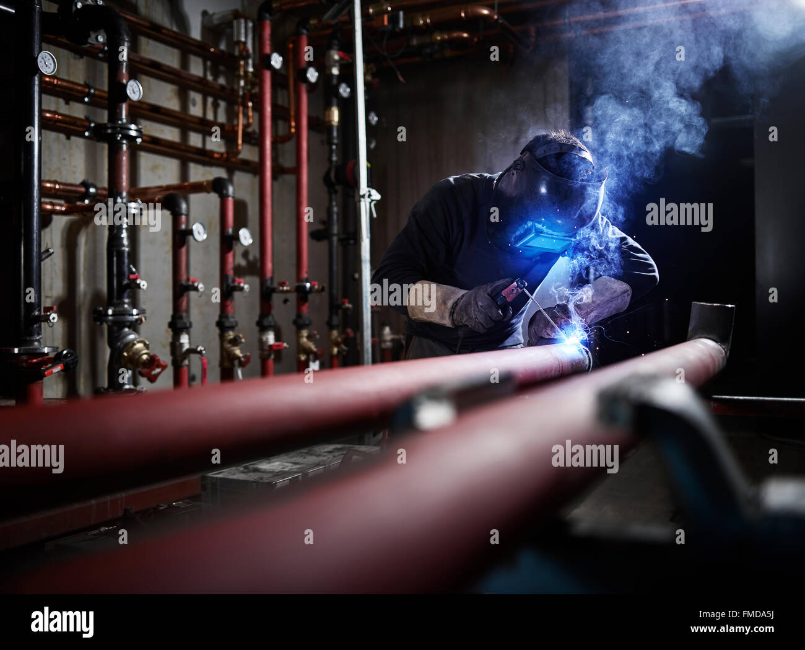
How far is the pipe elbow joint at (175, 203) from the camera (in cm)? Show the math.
Edges: (162, 204), (188, 204)
Physical span ≈ 11.6 cm
Span in pixels = 188 - 162 = 26 px
Focal length ≈ 610 px
Distance from the camera = focal length × physical span / span in pixels = 610 × 11.6 / 26 = 272.2 cm
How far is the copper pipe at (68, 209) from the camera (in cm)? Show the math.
Edges: (41, 207), (94, 210)
Physical span ≈ 21.5 cm
Span in pixels = √((94 - 41)² + (210 - 207)²) = 53 px
Distance from the camera = focal length × physical span / span in pixels = 610 × 21.5 / 53 = 247.5 cm
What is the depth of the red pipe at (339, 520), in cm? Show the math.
Edges: (2, 588), (722, 349)
Physical span ≈ 39.6 cm
Span in pixels = √((722 - 2)² + (588 - 349)²) = 759 px
Distance from the camera = focal length × physical span / span in pixels = 610 × 39.6 / 759 = 31.8 cm
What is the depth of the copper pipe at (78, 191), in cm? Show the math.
Edges: (41, 189), (107, 192)
Physical span ≈ 26.6 cm
Span in pixels = √((107 - 41)² + (192 - 189)²) = 66 px
Distance from the camera = focal length × physical span / span in pixels = 610 × 26.6 / 66 = 245.8 cm
